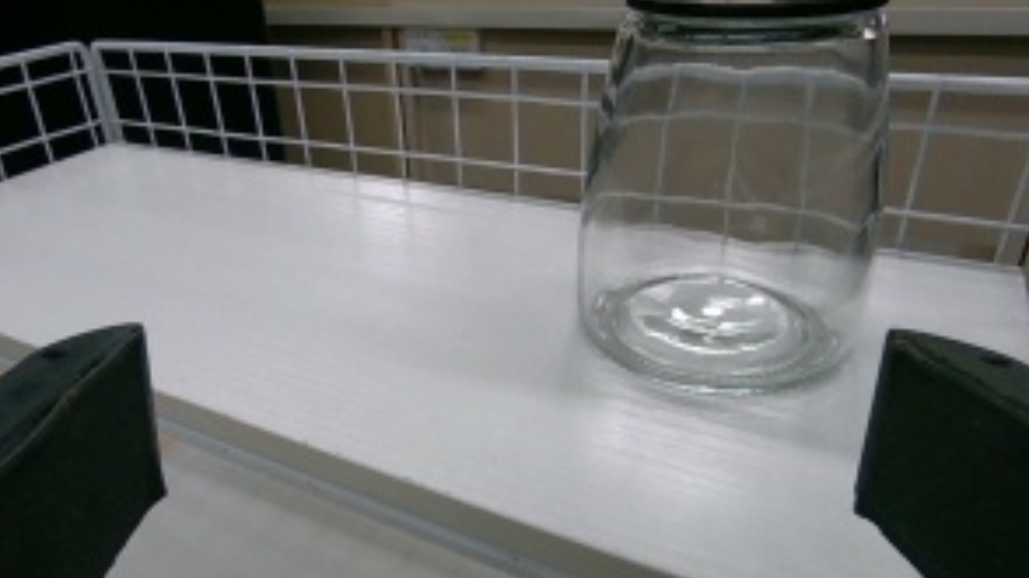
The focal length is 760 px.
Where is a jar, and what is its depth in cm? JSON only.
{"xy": [736, 180], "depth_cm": 14.8}
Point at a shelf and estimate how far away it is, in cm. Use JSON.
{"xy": [271, 285], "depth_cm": 23.4}
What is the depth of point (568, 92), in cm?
150.1
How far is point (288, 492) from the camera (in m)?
0.42
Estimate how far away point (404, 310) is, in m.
0.21
